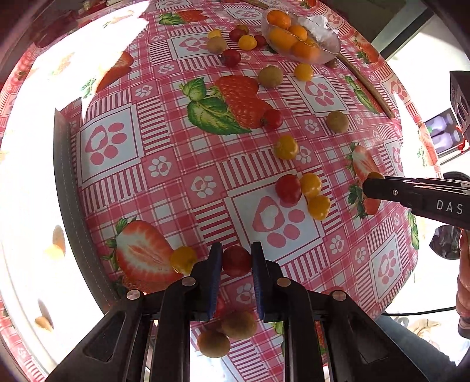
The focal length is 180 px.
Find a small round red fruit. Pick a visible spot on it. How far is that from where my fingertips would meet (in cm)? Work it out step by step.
Where the fingertips would meet: at (236, 247), depth ≈ 13.1 cm
Small round red fruit: at (288, 184), depth ≈ 13.8 cm
Ahead = object depth − fingertip depth = 13.8 − 13.1 = 0.7 cm
Right of the fingertips ≈ 4.0 cm
Down from the fingertips ≈ -4.7 cm
Straight-line distance = √(ahead² + right² + down²) = √(0.7² + 4.0² + (-4.7)²) = 6.2 cm
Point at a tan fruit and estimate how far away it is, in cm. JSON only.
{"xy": [213, 344], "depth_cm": 10.5}
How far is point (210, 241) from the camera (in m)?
0.136
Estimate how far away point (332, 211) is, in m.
0.160
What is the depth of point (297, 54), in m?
0.169
